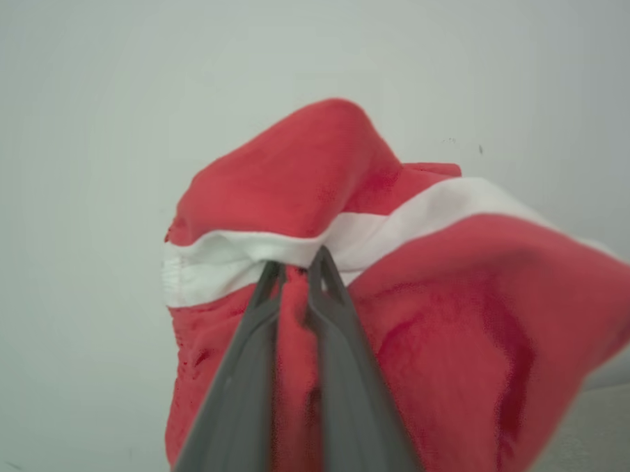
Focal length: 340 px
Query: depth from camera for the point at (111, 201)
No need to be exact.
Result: 0.38 meters
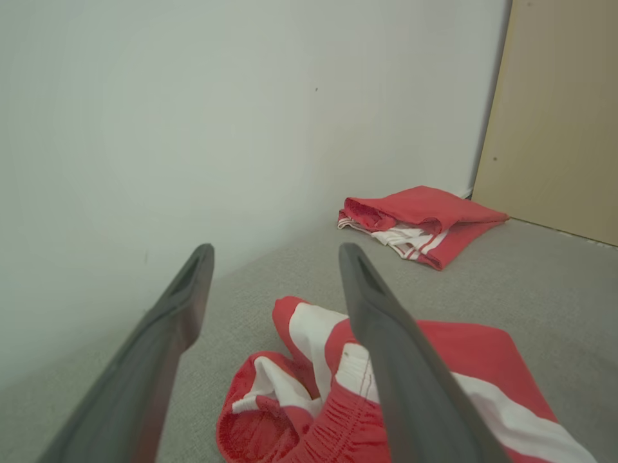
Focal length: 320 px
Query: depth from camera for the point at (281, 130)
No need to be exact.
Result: 0.58 meters
